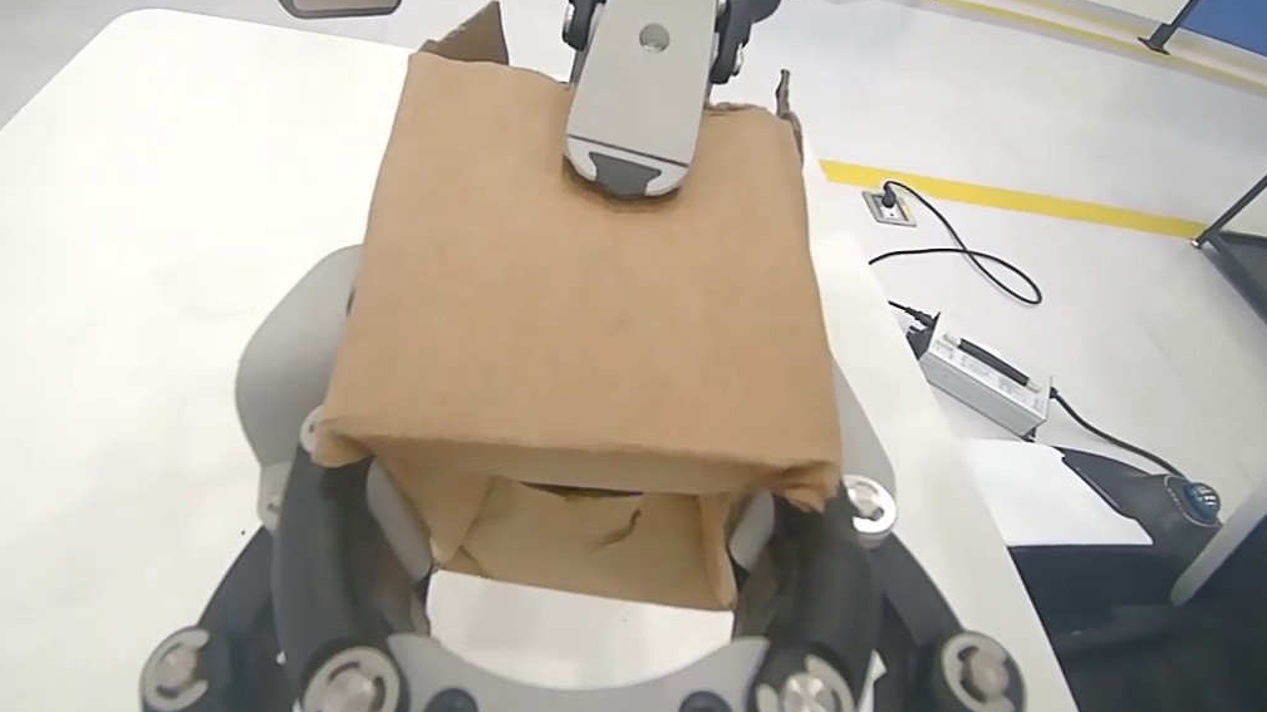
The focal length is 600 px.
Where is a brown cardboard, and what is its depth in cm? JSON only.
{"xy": [544, 339], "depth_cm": 8.5}
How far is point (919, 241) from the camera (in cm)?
153.9
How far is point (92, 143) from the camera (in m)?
0.365
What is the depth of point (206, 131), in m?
0.395
